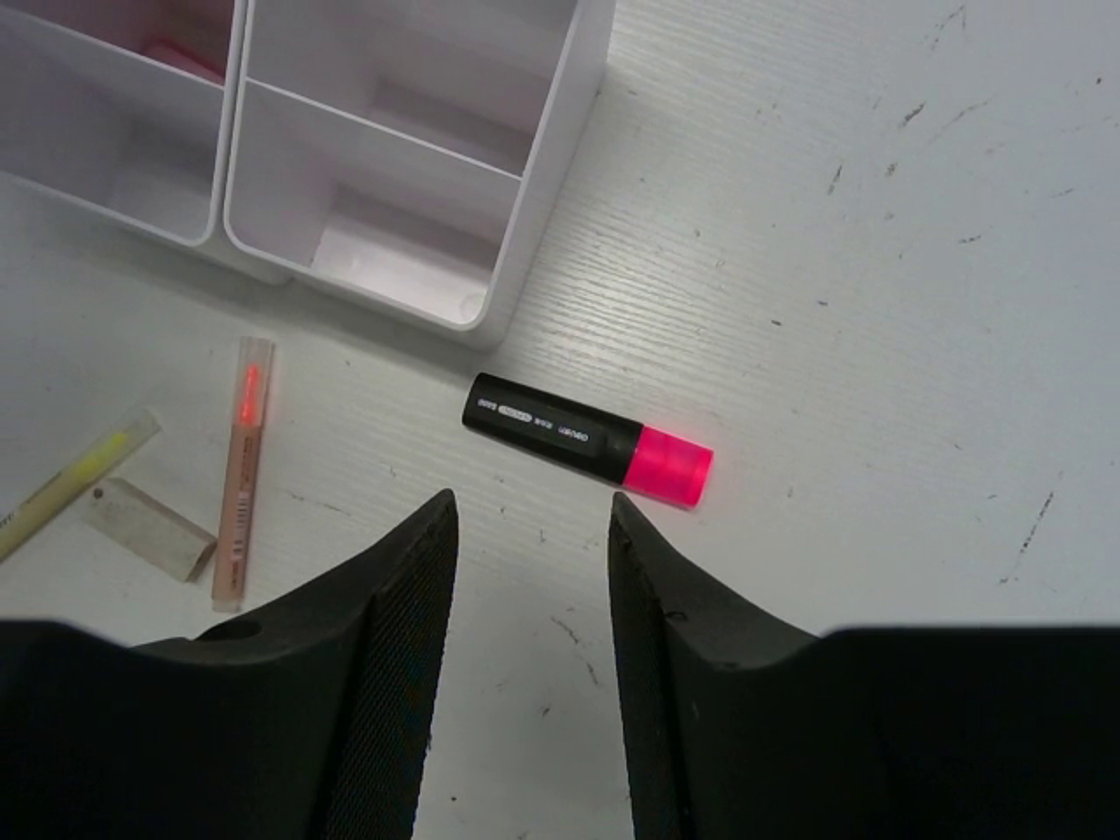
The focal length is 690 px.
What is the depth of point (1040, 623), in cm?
29.5
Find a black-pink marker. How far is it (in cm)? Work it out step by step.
Location: (620, 450)
Opposite edges: (471, 395), (706, 482)
Size in pixels = √((706 - 471)² + (482 - 395)²) = 251 px
Actual size ≈ 10.4 cm
Distance from the camera = focal length · actual size / size in pixels = 690 · 10.4 / 251 = 28.6 cm
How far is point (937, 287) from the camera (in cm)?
29.7
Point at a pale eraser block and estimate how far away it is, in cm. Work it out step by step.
Location: (123, 511)
Opposite edges: (91, 493), (204, 563)
Size in pixels = √((204 - 91)² + (563 - 493)²) = 133 px
Actual size ≈ 5.8 cm
Distance from the camera = focal length · actual size / size in pixels = 690 · 5.8 / 133 = 30.1 cm
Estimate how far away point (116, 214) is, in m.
0.231
